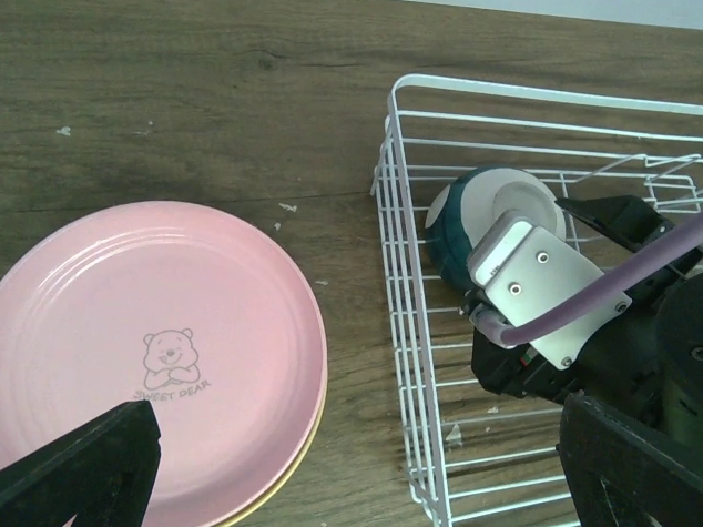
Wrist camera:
Prompt: Tell me: the point at [325, 192] or the point at [276, 459], which is nearer the camera?
Response: The point at [276, 459].

Prompt: Now find how far the point at [689, 291] is from the point at [276, 459]. Report lengths in m.
Response: 0.233 metres.

Prompt: Would you say the point at [527, 234] or the point at [689, 291] is farther from the camera?
Response: The point at [527, 234].

Prompt: How far apart are the point at [490, 156] and the point at [527, 234] in real space, point to point? Report lengths in m.
Response: 0.260 metres.

Prompt: The point at [490, 156] is how far from the camera? Report lengths in m.
Response: 0.441 metres.

